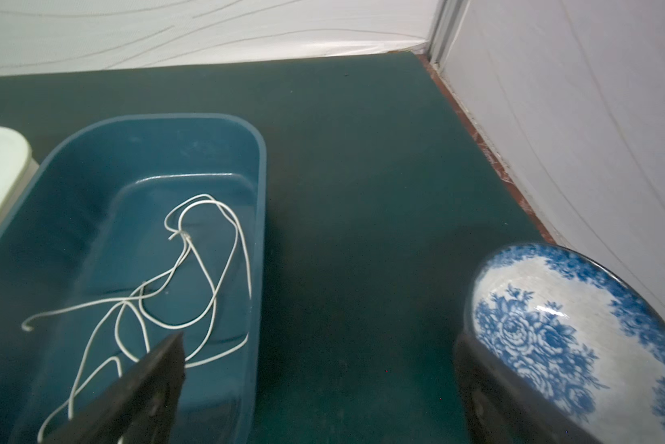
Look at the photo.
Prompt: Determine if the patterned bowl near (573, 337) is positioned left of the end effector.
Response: no

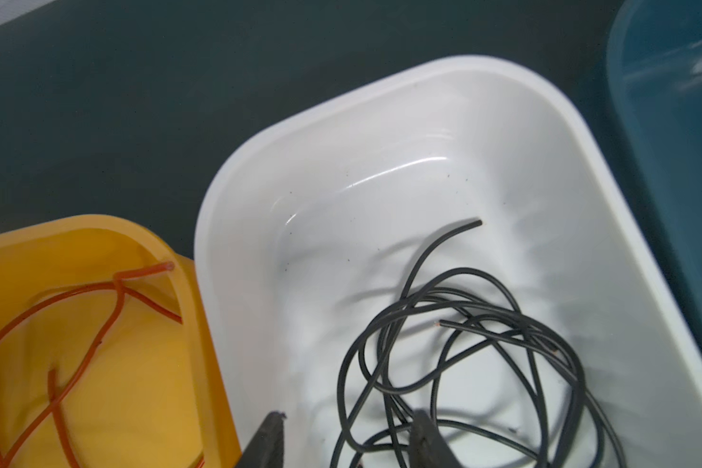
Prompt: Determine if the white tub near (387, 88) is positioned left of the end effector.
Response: no

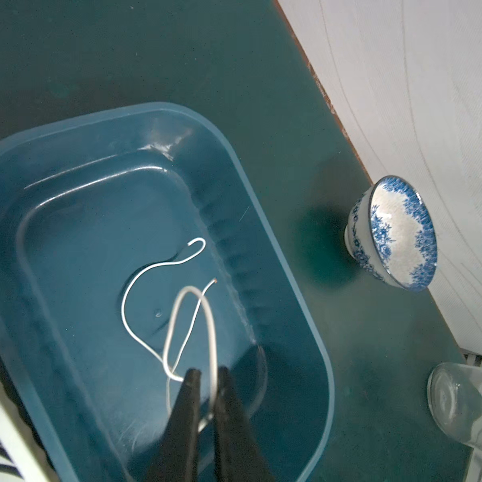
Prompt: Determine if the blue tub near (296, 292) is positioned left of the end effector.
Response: no

